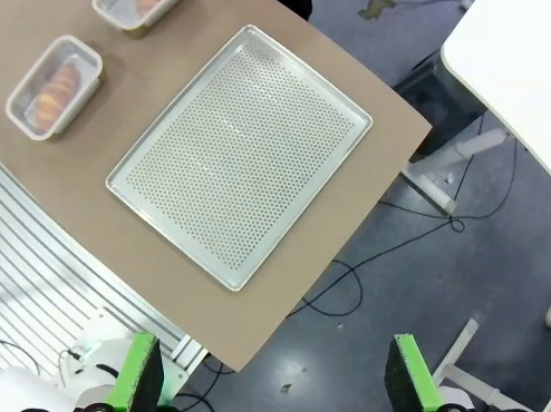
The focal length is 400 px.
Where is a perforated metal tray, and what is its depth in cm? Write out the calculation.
Location: (240, 151)
Edge pixels: (173, 100), (306, 207)
Span in pixels = √((306 − 173)² + (207 − 100)²) = 171 px
True span ≈ 31.0 cm
Depth = focal length × true span ÷ span in pixels = 400 × 31.0 ÷ 171 = 72.5 cm
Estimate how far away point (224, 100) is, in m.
0.706
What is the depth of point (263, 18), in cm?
72.1
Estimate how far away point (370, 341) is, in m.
1.634
